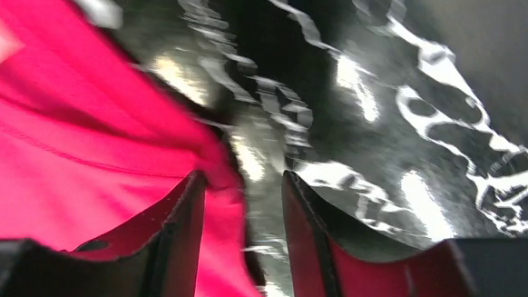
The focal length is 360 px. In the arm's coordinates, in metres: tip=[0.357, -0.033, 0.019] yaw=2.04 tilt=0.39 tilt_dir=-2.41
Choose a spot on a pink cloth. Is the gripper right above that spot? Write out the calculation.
Pink cloth: pixel (68, 143)
Going straight down, the gripper lands at: (244, 170)
Gap right in the picture: about -0.073 m
Gap up in the picture: about 0.015 m
Picture right, in the arm's axes = (cos(yaw), sin(yaw)) = (cos(2.04), sin(2.04)) = (-0.452, 0.892)
Picture up, in the arm's axes = (-sin(yaw), cos(yaw)) = (-0.892, -0.452)
Move = gap right * picture right + gap up * picture up = -0.073 * (-0.452, 0.892) + 0.015 * (-0.892, -0.452) = (0.020, -0.072) m
New position = tip + move = (0.357, -0.033) + (0.020, -0.072) = (0.377, -0.105) m
Distance to move = sqrt(0.020^2 + (-0.072)^2) = 0.075 m
Lined up (within 0.02 m)? 0.075 >= 0.02, so no
